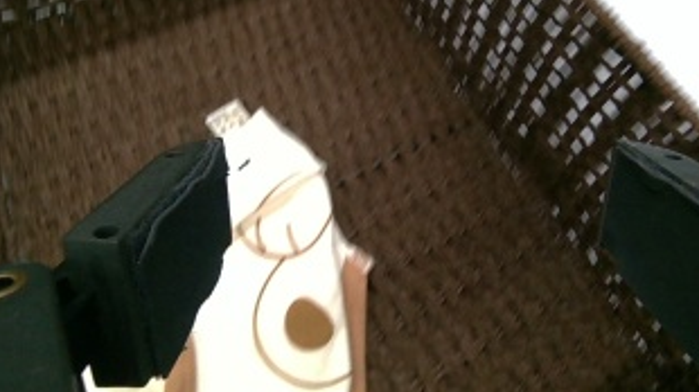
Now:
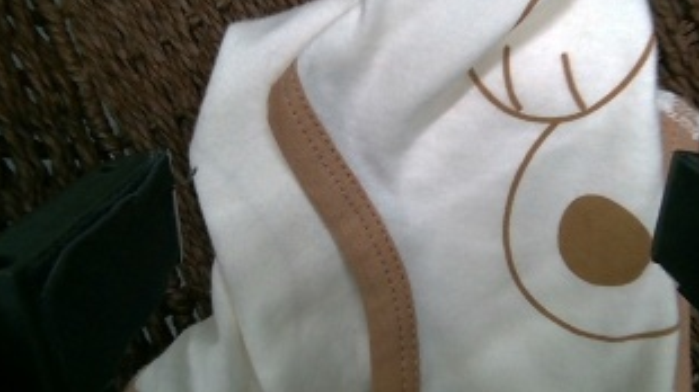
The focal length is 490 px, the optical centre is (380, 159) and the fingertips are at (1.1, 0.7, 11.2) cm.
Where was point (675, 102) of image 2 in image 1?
[354, 252]
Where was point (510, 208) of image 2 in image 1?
[258, 306]
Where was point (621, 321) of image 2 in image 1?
[318, 372]
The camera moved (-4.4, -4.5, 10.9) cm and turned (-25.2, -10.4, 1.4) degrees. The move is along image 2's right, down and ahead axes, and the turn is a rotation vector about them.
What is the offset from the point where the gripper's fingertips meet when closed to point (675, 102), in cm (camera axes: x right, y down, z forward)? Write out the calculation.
Match in image 1: (354, 252)
Lens distortion: small
Corrected for the turn = (354, 252) rotated by (25.2, 10.4, -1.4) degrees = (445, 31)
Shift in x = 445 - 675 = -230 px
Pixels from centre = 445 - 380 = 65 px
Depth = (focal length · move right - pixels from centre · move ahead) / shift = (490 · (-4.4) - 65 · 10.9) / (-230) = (-2156 - 708.5) / (-230) = -2864.5 / (-230) = 12.5 cm
Right of the camera = (x - centre x) · depth / focal length = (675 - 380) · 12.5 / 490 = 7.5 cm
Down from the camera = (y - centre y) · depth / focal length = (102 - 159) · 12.5 / 490 = -1.5 cm
From the fingertips = (right, down, depth) - fingertips = (7.5, -1.5, 12.5) - (1.1, 0.7, 11.2) = (6.4, -2.2, 1.3) cm
Would closing now pinch that exact spot? no
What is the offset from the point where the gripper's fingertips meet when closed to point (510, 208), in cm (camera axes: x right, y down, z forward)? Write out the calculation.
Match in image 1: (258, 306)
Lens distortion: small
Corrected for the turn = (258, 306) rotated by (25.2, 10.4, -1.4) degrees = (354, 86)
Shift in x = 354 - 510 = -156 px
Pixels from centre = 354 - 380 = -26 px
Depth = (focal length · move right - pixels from centre · move ahead) / shift = (490 · (-4.4) - (-26) · 10.9) / (-156) = (-2156 - (-283.4)) / (-156) = -1872.6 / (-156) = 12.0 cm
Right of the camera = (x - centre x) · depth / focal length = (510 - 380) · 12.0 / 490 = 3.2 cm
Down from the camera = (y - centre y) · depth / focal length = (208 - 159) · 12.0 / 490 = 1.2 cm
From the fingertips = (right, down, depth) - fingertips = (3.2, 1.2, 12.0) - (1.1, 0.7, 11.2) = (2.1, 0.5, 0.8) cm
Would closing now pinch that exact spot? maybe
